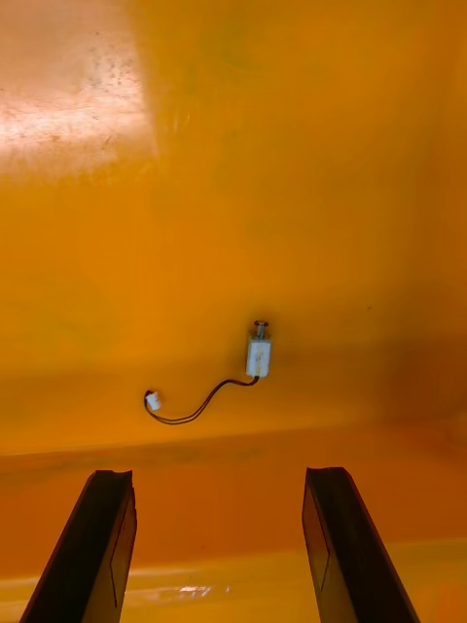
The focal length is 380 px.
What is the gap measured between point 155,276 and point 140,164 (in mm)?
49

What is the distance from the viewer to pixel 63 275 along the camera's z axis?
0.567 ft

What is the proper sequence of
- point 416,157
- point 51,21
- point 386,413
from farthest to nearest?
point 386,413, point 416,157, point 51,21

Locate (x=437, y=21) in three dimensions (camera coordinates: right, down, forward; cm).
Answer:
(7.8, -10.3, 13.9)

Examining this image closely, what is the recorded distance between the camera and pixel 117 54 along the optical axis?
139mm

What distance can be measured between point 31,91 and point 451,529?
0.806ft

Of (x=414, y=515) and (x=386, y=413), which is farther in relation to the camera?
(x=386, y=413)

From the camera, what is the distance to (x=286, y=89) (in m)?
0.146

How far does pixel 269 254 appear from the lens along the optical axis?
0.566 feet

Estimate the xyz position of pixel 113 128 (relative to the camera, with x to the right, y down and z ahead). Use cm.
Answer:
(-4.3, -6.8, 14.9)

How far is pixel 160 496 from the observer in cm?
18.8

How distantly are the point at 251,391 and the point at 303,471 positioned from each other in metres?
0.048

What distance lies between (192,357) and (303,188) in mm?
96

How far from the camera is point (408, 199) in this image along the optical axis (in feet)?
0.540

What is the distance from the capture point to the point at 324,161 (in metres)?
0.157

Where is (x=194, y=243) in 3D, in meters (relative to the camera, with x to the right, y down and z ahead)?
(-0.013, -0.026, 0.169)

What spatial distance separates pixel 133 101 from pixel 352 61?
0.277 feet

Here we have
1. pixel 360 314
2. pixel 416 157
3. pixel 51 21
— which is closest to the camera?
pixel 51 21

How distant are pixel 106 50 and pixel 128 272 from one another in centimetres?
8.6

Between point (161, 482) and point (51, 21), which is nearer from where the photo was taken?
point (51, 21)

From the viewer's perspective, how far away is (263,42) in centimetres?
13.9

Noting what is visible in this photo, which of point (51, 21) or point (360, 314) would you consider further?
point (360, 314)

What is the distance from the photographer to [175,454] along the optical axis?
0.211 m
